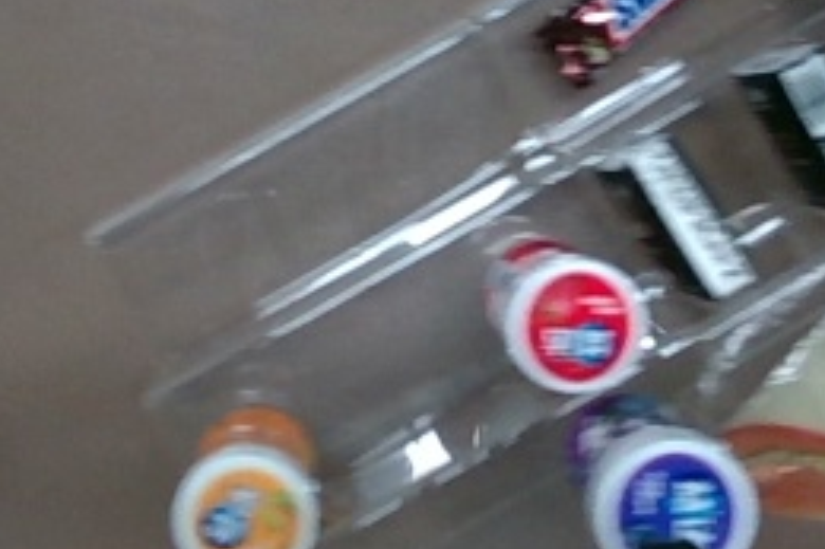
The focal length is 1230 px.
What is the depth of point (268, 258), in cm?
65.6
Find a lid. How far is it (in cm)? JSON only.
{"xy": [242, 515], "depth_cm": 48.7}
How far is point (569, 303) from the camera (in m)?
0.489
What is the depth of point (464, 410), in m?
0.649
